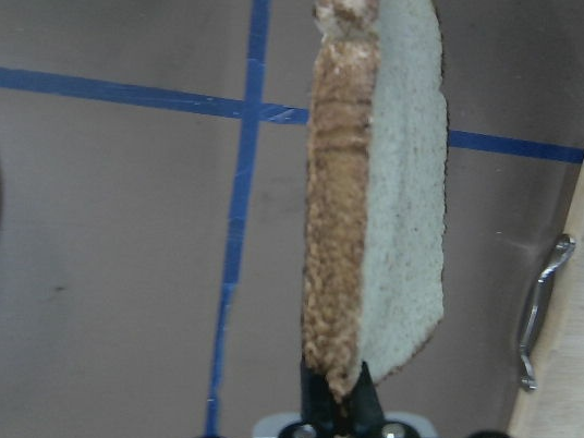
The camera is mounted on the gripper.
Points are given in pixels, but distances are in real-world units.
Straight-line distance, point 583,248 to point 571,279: 2cm.
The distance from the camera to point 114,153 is 27cm.
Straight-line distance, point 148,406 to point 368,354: 22cm.
